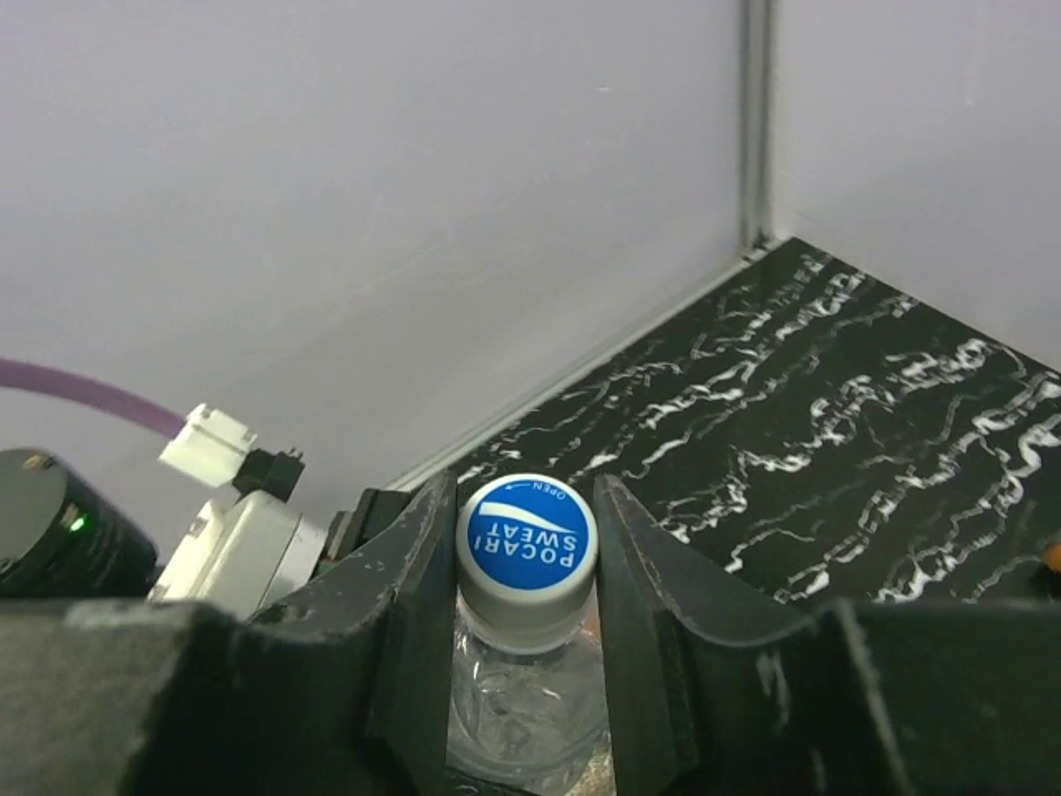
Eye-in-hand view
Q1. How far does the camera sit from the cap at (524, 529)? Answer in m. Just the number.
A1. 0.127

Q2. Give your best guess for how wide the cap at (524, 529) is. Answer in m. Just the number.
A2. 0.025

